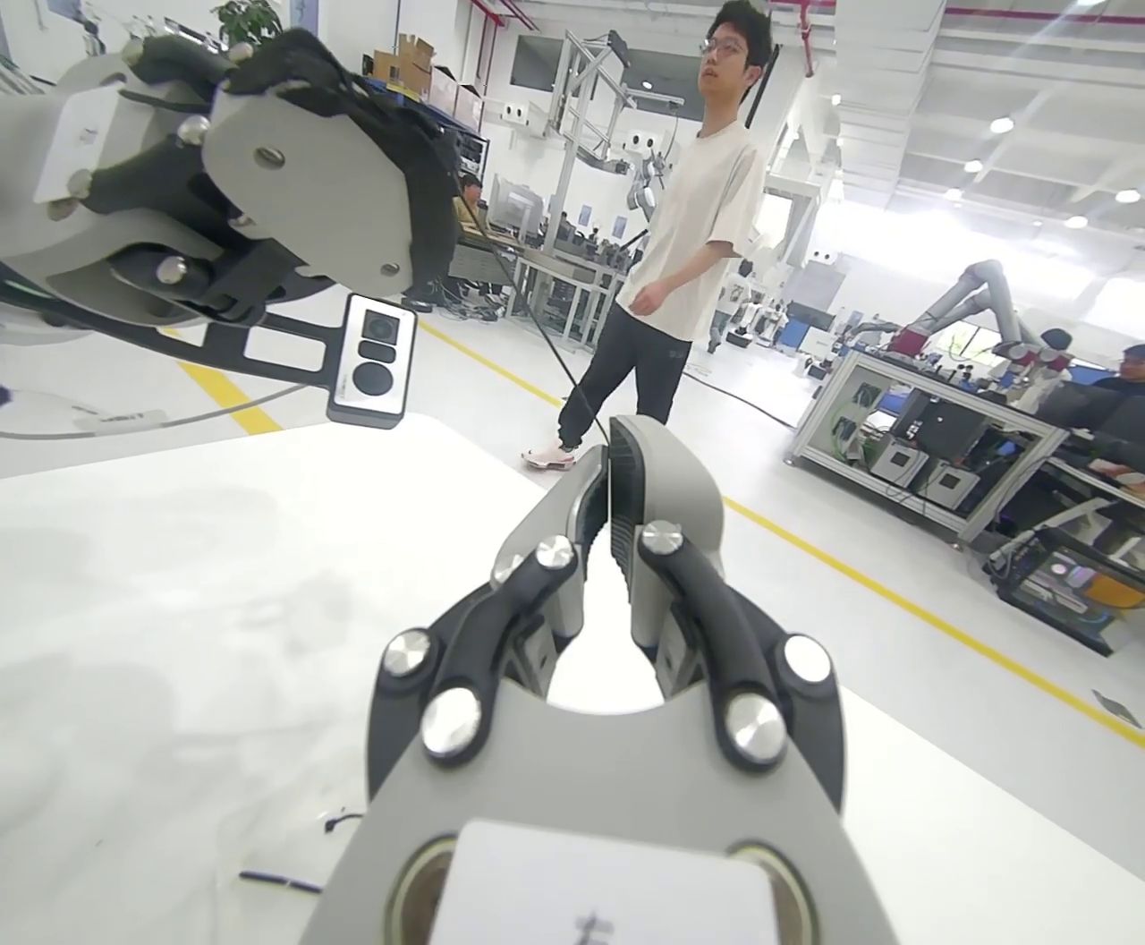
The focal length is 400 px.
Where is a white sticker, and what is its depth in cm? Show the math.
Pixel: (519, 884)
Opposite edges: (446, 882), (767, 882)
Apparent size = 767 - 446 = 321 px
Actual size: about 3.3 cm
Depth = focal length * actual size / apparent size = 400 * 3.3 / 321 = 4.1 cm
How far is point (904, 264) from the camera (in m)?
5.463
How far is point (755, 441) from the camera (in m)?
3.278
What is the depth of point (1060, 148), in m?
4.235
